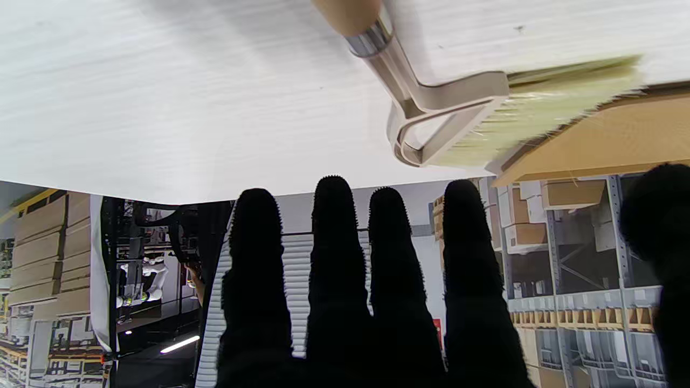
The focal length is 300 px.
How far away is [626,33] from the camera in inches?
5.35

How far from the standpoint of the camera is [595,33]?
0.136 metres

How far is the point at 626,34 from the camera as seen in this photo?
0.137m

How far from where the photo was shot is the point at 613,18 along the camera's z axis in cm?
12.6

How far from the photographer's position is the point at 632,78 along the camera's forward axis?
17.5cm

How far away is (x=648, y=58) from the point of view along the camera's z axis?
0.156 metres

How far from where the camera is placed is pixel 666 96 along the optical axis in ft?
0.629

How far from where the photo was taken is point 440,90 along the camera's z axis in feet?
0.593

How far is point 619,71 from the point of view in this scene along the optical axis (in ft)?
0.551
